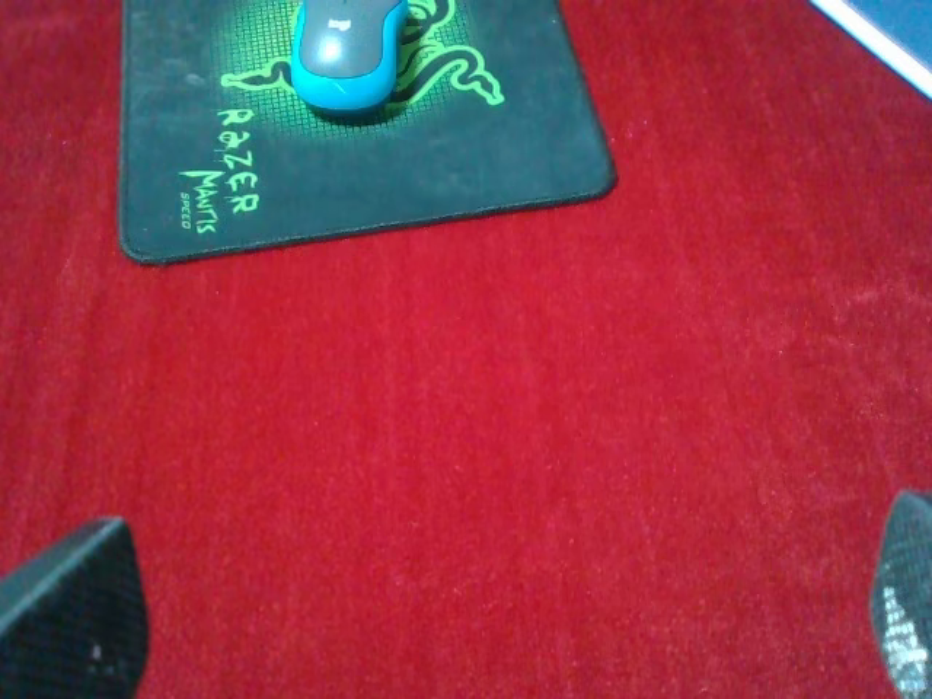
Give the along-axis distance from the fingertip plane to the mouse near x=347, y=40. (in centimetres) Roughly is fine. 37 centimetres.
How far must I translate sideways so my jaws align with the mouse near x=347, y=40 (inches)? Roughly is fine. It's 3 inches to the left.
